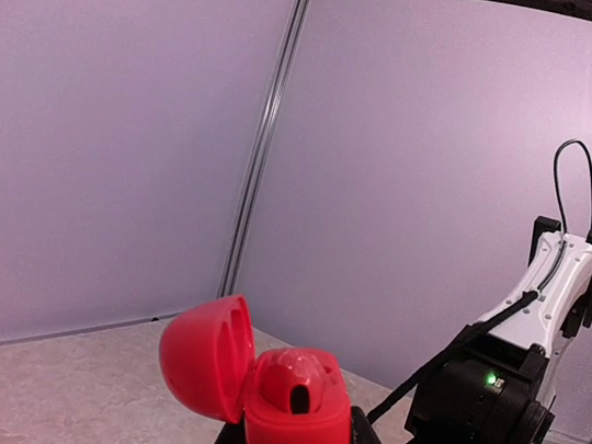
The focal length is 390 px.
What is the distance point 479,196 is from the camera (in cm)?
76.7

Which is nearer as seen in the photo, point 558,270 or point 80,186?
point 558,270

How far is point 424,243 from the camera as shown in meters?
0.82

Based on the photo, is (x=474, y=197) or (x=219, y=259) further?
(x=219, y=259)

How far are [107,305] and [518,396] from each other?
0.75 metres

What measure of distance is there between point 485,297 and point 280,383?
0.81 m

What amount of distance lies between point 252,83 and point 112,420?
81.2 cm

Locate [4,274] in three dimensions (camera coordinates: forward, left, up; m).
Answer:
(0.513, 0.483, -0.084)

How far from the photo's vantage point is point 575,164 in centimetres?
66.5

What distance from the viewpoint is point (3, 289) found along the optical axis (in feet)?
1.69

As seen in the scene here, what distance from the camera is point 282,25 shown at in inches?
38.09

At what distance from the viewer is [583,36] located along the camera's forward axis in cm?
64.1

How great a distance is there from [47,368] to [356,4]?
3.494 feet

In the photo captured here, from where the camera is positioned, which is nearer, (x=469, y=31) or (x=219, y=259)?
(x=469, y=31)

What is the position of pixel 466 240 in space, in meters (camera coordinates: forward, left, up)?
(0.778, -0.366, -0.038)

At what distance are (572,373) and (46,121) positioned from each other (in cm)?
111.6

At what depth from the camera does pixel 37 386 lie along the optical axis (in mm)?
433

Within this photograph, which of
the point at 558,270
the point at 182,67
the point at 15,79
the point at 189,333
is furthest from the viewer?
the point at 182,67

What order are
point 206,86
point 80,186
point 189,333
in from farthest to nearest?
point 206,86 → point 80,186 → point 189,333

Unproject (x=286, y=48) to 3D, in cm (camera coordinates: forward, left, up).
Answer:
(99.6, 2.4, 47.7)

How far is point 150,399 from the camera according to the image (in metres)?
0.51

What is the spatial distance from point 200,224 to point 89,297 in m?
0.33

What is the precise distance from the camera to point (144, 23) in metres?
0.62
